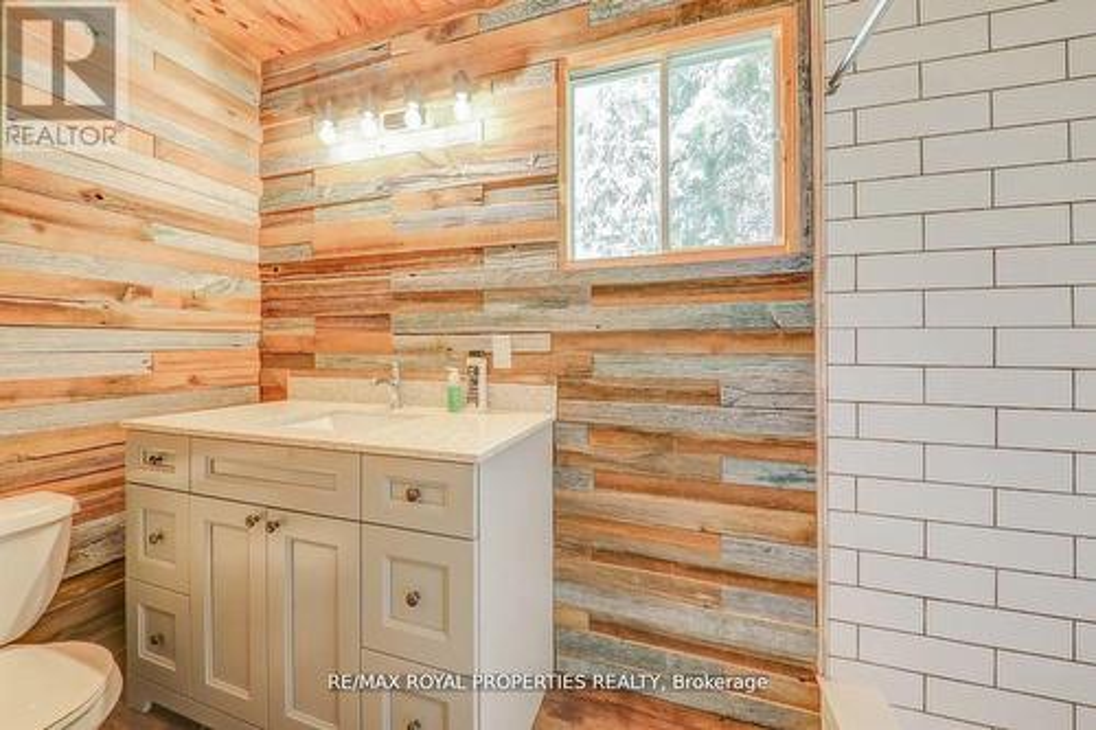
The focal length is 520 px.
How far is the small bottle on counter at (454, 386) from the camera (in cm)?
185.0
